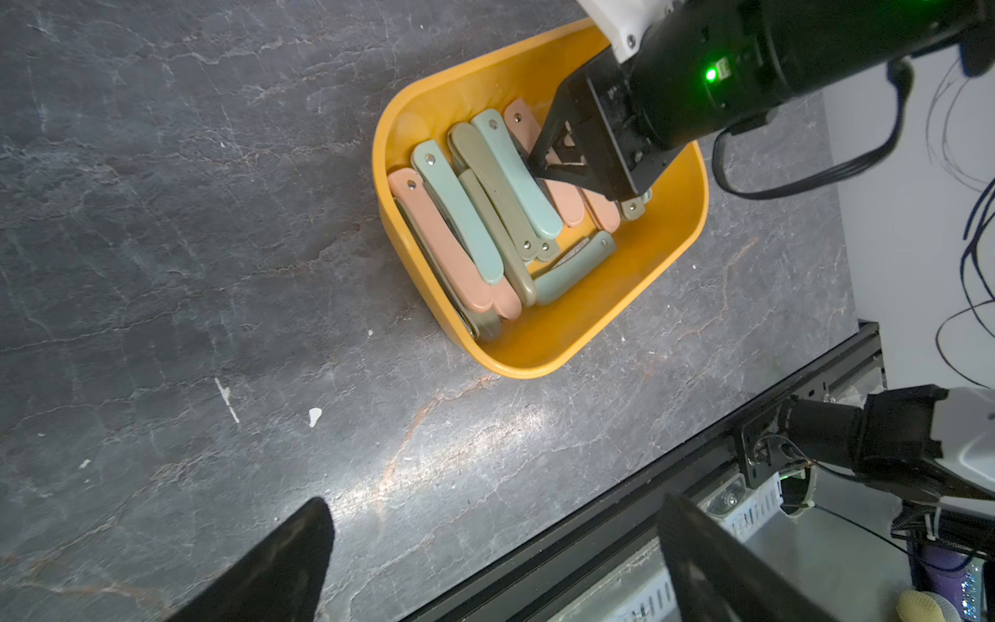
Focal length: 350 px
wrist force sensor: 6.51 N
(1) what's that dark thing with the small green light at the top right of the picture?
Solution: it's part of a robot arm with a black gripper.
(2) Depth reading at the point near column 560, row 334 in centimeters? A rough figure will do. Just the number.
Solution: 23
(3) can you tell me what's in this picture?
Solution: a black robot gripper reaches into a yellow bin of pastel folding tools on a dark marble-look surface, with another robot part and some cables off to the right.
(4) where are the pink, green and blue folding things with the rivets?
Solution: in the yellow container
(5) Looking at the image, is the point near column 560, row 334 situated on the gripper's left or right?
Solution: right
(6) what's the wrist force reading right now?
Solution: 6.51 N
